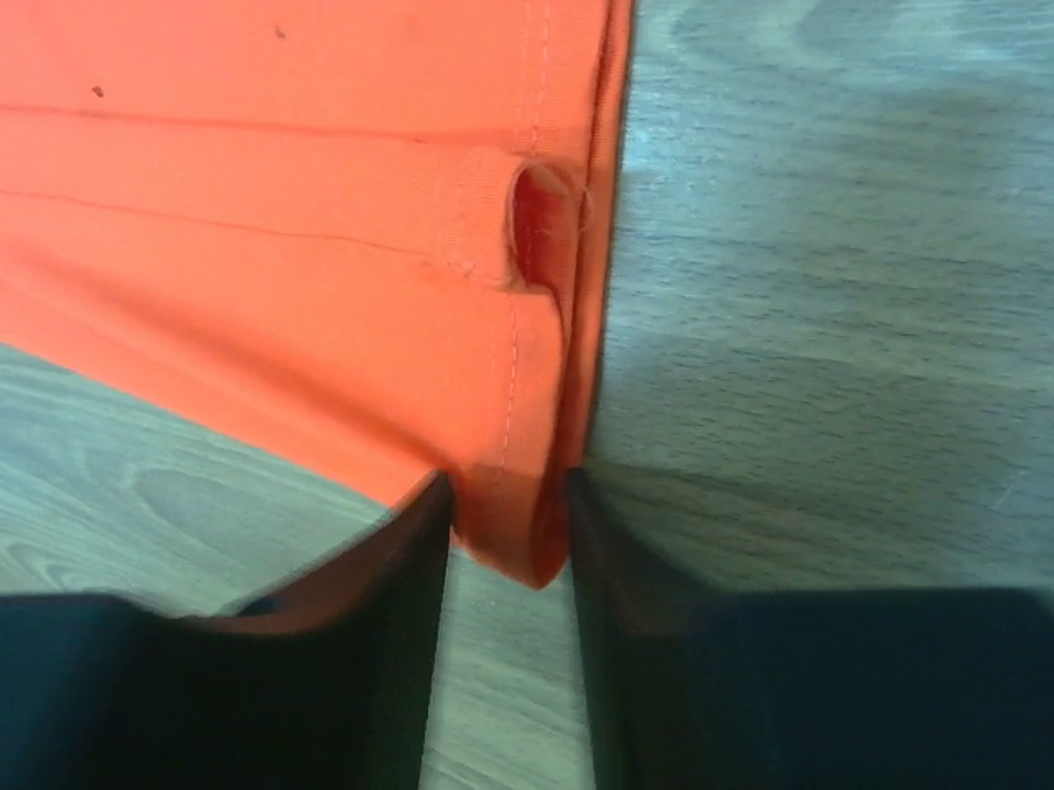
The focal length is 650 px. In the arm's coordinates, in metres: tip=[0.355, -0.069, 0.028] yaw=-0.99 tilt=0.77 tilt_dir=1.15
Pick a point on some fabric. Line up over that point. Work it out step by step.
Fabric: at (305, 223)
Going straight down, the gripper lands at: (511, 481)
Gap right in the image ≈ -0.061 m
Gap up in the image ≈ 0.059 m
Image right, in the arm's axes = (cos(yaw), sin(yaw)) = (cos(-0.99), sin(-0.99)) = (0.549, -0.836)
Image up, in the arm's axes = (-sin(yaw), cos(yaw)) = (0.836, 0.549)
Move = gap right · image right + gap up · image up = -0.061 · (0.549, -0.836) + 0.059 · (0.836, 0.549) = (0.016, 0.083) m
Goal = tip + move = (0.355, -0.069) + (0.016, 0.083) = (0.371, 0.014) m
Distance to move = √(0.016² + 0.083²) = 0.085 m
Lined up to begin with (within 0.02 m)? 0.085 ≥ 0.02, so no
